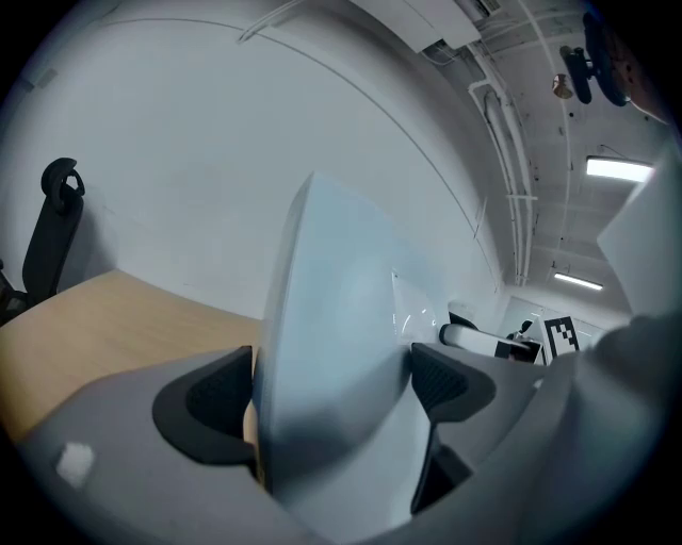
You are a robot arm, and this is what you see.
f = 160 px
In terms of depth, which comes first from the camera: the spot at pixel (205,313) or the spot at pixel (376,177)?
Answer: the spot at pixel (205,313)
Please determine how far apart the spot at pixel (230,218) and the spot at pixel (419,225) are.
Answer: 112.9 cm
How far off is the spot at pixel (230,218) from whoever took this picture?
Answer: 55.8 cm
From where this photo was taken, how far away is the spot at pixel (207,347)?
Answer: 38.1 cm
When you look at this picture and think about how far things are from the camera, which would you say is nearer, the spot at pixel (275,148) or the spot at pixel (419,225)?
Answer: the spot at pixel (275,148)
